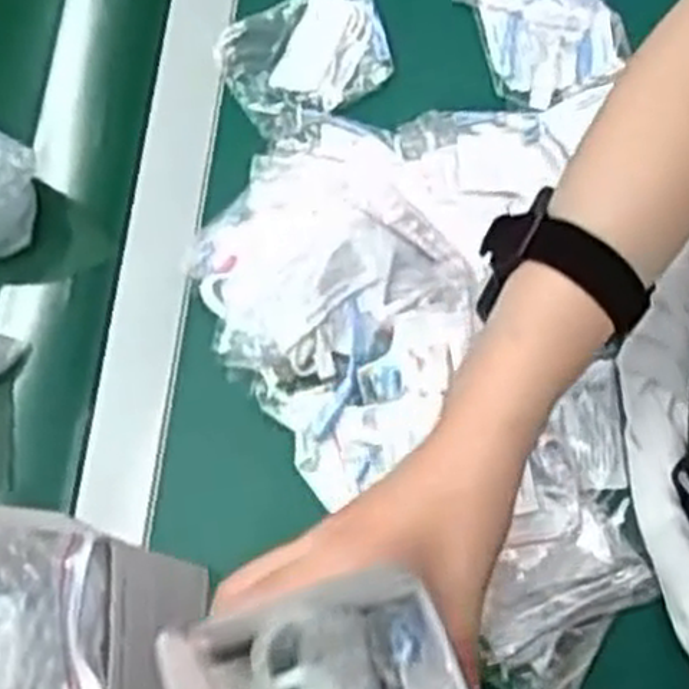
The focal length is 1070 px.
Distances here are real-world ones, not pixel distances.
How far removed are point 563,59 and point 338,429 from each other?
10.20 inches

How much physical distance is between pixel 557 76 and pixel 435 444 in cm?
29.6

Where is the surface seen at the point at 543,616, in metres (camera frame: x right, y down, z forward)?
(0.101, 0.135, 0.543)

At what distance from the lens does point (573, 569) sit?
55.0 cm

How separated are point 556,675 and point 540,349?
0.654ft

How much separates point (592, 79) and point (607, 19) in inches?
1.67

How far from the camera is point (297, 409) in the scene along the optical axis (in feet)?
1.97

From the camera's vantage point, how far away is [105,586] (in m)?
0.45

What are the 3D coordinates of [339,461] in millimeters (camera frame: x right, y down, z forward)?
(-1, 63, 599)

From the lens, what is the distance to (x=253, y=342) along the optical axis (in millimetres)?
598

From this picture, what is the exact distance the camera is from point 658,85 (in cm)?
42.5

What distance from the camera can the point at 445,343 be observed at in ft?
1.94

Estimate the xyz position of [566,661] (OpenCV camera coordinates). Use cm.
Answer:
(11.2, 15.6, 53.8)

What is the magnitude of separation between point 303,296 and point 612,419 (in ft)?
0.59

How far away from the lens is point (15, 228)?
630 mm

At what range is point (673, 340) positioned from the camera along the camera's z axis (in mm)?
544

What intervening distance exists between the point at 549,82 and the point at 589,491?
0.24 metres

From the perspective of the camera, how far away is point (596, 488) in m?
0.57
